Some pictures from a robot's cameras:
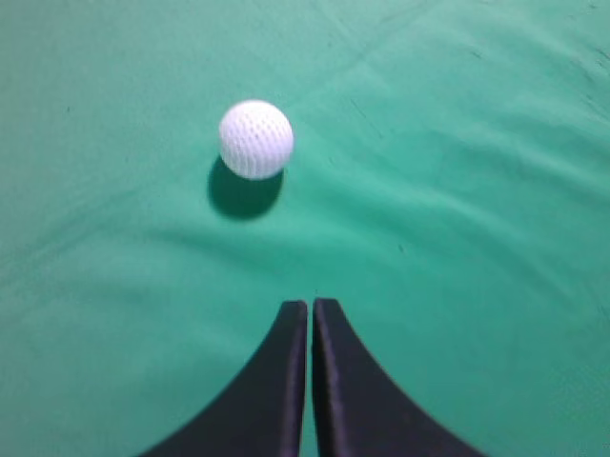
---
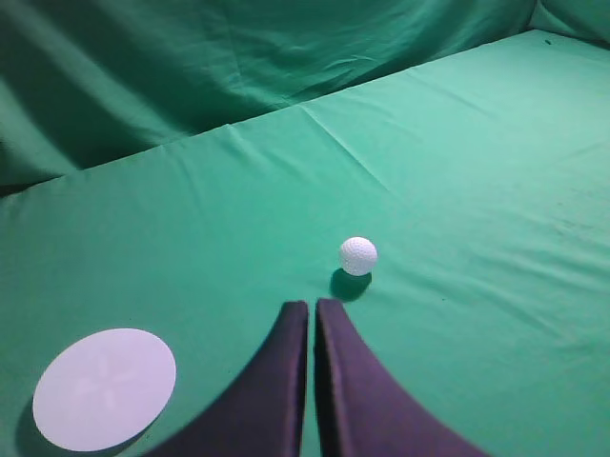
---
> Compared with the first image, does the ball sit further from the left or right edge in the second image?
left
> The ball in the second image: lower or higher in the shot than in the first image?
lower
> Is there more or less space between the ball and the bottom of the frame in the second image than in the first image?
less
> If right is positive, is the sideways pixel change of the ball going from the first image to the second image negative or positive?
positive
